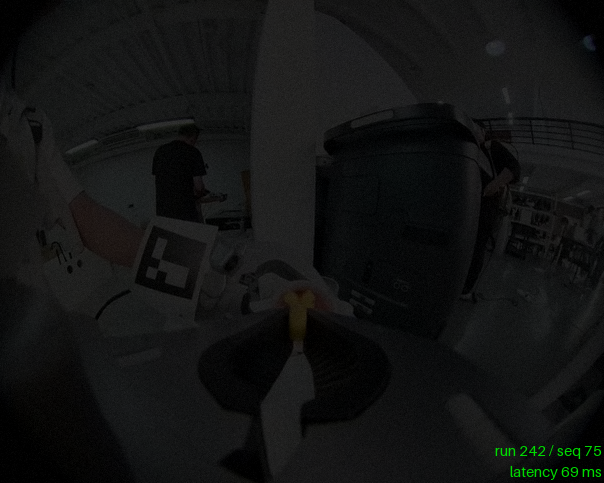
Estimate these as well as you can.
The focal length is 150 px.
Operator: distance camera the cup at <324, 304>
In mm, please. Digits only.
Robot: 162
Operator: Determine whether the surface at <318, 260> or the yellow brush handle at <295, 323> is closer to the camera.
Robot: yellow brush handle at <295, 323>
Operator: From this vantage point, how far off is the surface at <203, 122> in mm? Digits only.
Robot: 2314
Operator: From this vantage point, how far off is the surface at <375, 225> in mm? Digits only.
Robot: 431
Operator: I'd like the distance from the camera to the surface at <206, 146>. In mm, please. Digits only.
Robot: 2573
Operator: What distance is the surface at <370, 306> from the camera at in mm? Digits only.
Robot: 484
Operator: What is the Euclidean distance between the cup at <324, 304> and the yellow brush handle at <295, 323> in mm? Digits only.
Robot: 78
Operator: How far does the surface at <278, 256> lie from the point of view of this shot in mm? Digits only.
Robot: 171
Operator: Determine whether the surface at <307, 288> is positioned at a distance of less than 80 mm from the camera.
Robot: no
